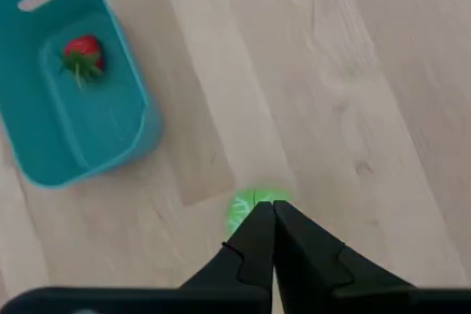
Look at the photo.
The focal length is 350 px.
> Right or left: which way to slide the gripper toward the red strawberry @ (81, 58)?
Left
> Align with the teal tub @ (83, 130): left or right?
Left
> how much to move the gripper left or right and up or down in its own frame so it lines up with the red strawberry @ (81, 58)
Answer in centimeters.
Left: 14.3 centimeters; up: 2.9 centimeters
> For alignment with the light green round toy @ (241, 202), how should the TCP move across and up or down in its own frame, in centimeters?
Left: 0.8 centimeters; down: 6.7 centimeters
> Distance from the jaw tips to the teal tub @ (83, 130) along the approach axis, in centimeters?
21.0 centimeters
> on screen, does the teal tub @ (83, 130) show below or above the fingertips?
Above
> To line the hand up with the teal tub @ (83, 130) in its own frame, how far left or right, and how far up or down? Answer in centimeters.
Left: 15.2 centimeters; down: 3.5 centimeters
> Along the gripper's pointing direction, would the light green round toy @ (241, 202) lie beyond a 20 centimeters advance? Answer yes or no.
No
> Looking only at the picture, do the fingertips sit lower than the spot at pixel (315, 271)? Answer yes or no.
No
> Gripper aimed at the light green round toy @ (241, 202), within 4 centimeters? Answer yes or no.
No
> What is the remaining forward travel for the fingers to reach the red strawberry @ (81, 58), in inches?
8.2 inches
